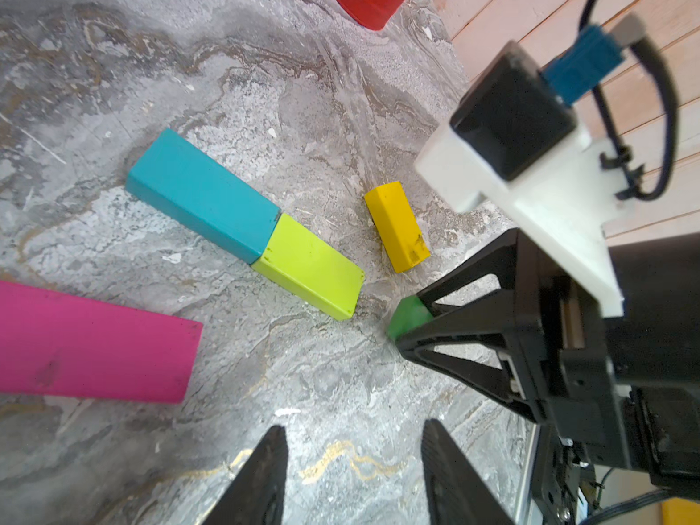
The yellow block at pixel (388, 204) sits 149 mm from the gripper's fingertips.
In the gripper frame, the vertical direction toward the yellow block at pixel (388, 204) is up.
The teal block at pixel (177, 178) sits 117 mm from the gripper's fingertips.
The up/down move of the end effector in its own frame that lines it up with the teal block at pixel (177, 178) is 61 mm up.
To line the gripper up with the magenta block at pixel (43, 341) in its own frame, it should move 96 mm left and 27 mm up.
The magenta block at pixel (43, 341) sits 100 mm from the gripper's fingertips.
